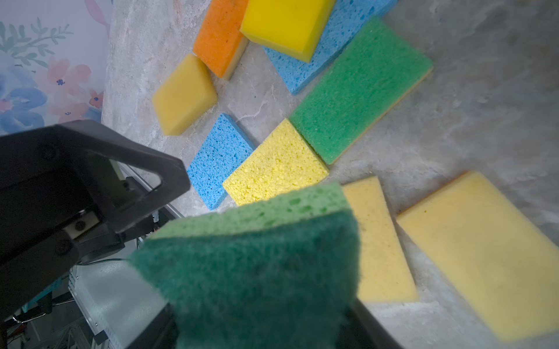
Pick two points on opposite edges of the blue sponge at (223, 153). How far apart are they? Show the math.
True size ≈ 12.1 cm
Edges: (199, 194), (239, 128)
Size in pixels = √((239 − 199)² + (194 − 128)²) = 77 px
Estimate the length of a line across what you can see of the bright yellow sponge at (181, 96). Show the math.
True size ≈ 7.3 cm
Edges: (167, 80), (199, 116)
Size in pixels = √((199 − 167)² + (116 − 80)²) = 48 px
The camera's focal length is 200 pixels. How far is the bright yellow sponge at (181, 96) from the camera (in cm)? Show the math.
Depth = focal length × true size / size in pixels = 200 × 7.3 / 48 = 30.4 cm
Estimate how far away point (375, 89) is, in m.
0.182
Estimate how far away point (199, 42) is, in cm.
27.4
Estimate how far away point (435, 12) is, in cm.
17.1
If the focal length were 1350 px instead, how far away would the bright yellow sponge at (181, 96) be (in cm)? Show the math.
Depth = focal length × true size / size in pixels = 1350 × 7.3 / 48 = 205.3 cm
